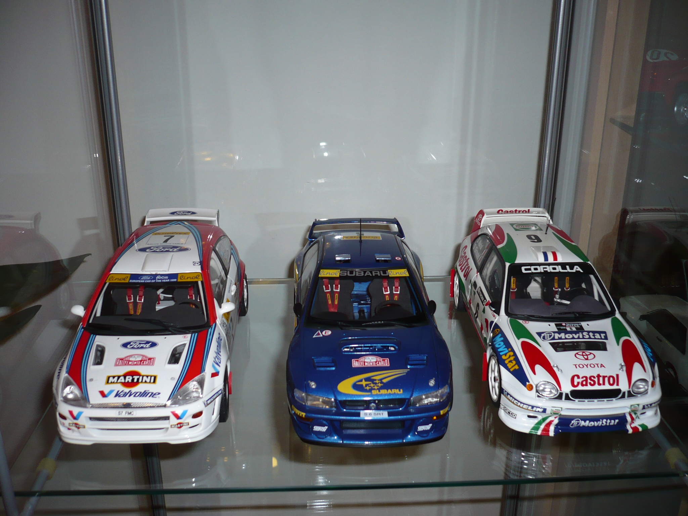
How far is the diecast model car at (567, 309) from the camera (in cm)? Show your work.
Edges: (504, 207), (594, 432)
Real span ≈ 17.3 cm
Span in the image = √((594 − 504)² + (432 − 207)²) = 242 px
Focal length ≈ 700 px
Distance from the camera = focal length × real span / span in the image = 700 × 17.3 / 242 = 50.0 cm
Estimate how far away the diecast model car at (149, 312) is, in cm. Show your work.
Edges: (149, 209), (149, 443)
Real span ≈ 16.2 cm
Span in the image = 443 − 209 = 234 px
Distance from the camera = focal length × real span / span in the image = 700 × 16.2 / 234 = 48.5 cm
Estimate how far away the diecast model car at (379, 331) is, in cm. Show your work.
Edges: (369, 217), (369, 446)
Real span ≈ 16.1 cm
Span in the image = 446 − 217 = 229 px
Distance from the camera = focal length × real span / span in the image = 700 × 16.1 / 229 = 49.2 cm
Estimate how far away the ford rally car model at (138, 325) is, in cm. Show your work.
Edges: (150, 210), (150, 443)
Real span ≈ 16.2 cm
Span in the image = 443 − 210 = 233 px
Distance from the camera = focal length × real span / span in the image = 700 × 16.2 / 233 = 48.7 cm
